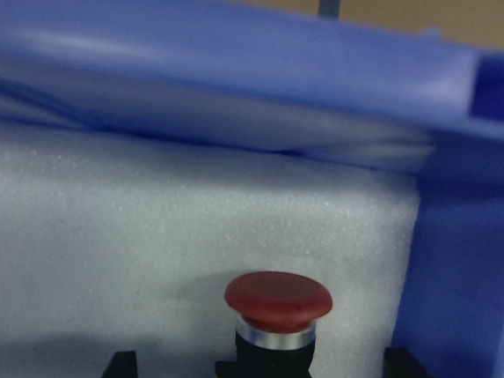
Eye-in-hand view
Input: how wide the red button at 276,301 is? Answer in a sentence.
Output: The true width of the red button at 276,301 is 3.7 cm.
